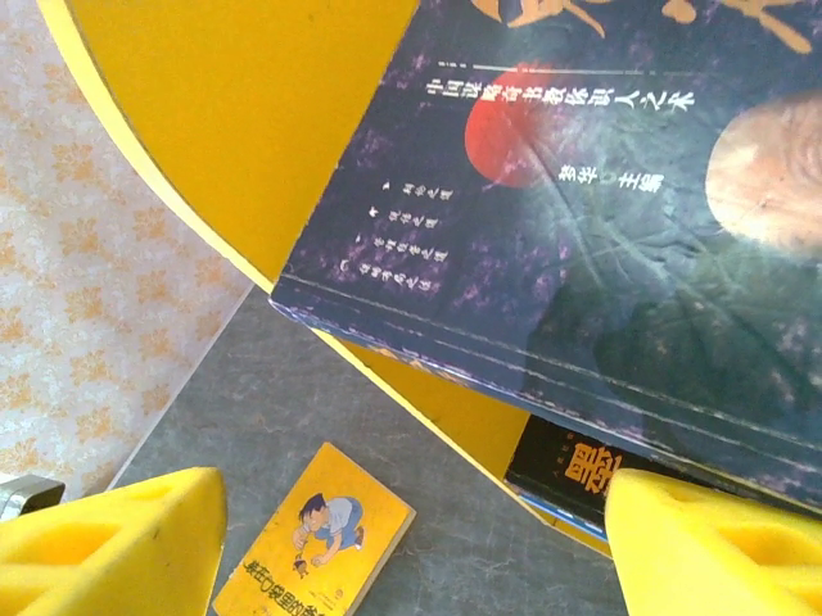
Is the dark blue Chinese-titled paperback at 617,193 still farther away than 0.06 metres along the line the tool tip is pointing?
No
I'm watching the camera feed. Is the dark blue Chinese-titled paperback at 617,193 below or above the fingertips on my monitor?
Above
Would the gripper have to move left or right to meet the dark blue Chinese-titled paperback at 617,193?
Right
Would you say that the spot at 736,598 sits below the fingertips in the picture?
Yes
